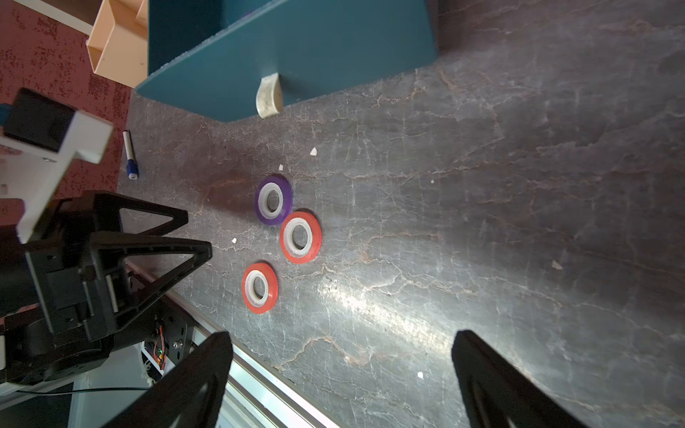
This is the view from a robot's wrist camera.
How far into the scene is pixel [466, 384], counting from the camera? 8.7 cm
How distant is pixel [357, 70] from pixel [474, 140]? 10.8 cm
I want to know how far pixel [357, 70] is from the camera. 14.0 cm
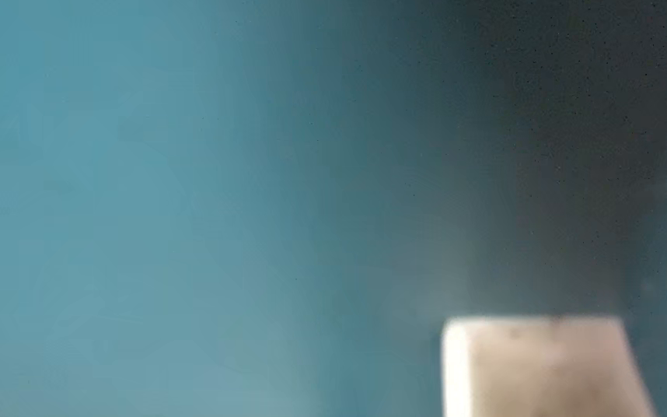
How far into the scene is pixel [197, 88], counting from the camera? 3.8 cm
How distant is pixel [151, 299] from pixel [90, 303]? 0.6 cm
I want to know how far pixel [103, 115] is from the camera. 4.1 cm
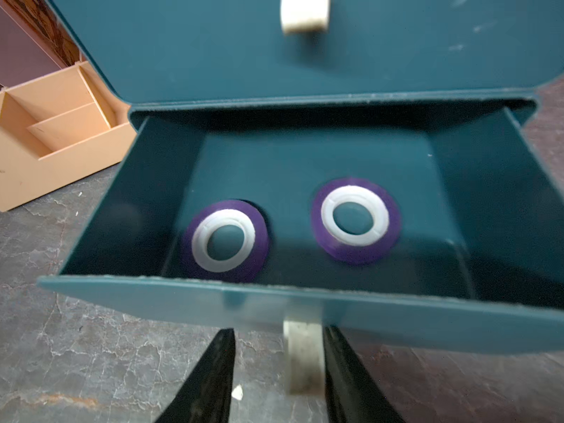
How far into the scene is pixel [280, 211], counting from the camera? 15.6 cm
How distant is pixel [209, 18] from pixel [274, 346]? 20.1 cm
I want to know how far pixel [30, 326] is from the camera. 21.5 cm
